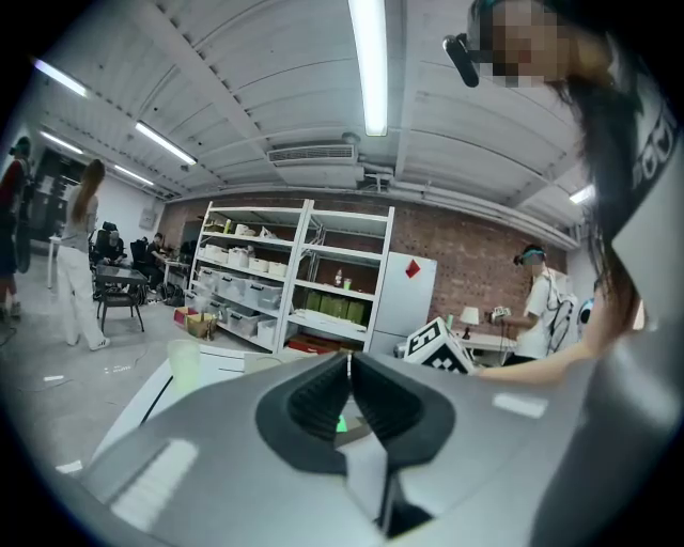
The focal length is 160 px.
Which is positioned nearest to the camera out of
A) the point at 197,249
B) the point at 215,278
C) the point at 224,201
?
the point at 215,278

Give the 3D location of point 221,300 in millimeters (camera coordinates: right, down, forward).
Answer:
(-1816, 414, 2016)

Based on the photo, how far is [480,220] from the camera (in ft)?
6.811

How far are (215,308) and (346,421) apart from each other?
8.020 ft

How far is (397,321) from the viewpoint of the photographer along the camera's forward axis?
1.590 meters

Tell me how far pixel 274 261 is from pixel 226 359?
2.319 m

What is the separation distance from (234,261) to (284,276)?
892 mm

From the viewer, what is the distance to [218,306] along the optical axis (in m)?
1.885

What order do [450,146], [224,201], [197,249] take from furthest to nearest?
1. [224,201]
2. [197,249]
3. [450,146]

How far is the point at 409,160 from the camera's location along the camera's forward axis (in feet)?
6.194

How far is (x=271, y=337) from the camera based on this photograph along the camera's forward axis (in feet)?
5.750

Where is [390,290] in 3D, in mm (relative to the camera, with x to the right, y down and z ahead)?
(467, 181, 1628)

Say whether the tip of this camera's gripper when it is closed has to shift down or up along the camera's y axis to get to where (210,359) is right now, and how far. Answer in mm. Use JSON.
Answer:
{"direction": "down", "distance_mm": 212}

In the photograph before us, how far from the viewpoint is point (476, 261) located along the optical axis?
2.041m

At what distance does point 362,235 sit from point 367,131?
135.3cm

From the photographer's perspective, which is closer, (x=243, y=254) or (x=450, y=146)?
(x=450, y=146)

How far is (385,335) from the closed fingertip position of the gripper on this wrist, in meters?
1.659

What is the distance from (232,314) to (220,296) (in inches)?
14.36

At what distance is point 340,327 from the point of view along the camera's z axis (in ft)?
5.571

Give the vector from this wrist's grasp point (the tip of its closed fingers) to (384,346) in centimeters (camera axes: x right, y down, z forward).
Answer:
(40.1, 73.0, 148.0)

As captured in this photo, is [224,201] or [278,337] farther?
[224,201]

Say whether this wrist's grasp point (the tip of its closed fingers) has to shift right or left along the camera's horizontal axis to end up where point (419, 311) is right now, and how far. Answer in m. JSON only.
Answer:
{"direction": "right", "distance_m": 0.756}

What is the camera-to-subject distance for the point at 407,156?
1.821 metres

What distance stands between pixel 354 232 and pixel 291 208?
943mm

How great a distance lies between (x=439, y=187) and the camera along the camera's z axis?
224.4cm

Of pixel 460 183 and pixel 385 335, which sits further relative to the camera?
pixel 460 183

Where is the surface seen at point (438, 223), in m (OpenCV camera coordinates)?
(1.411, -0.741, 2.193)
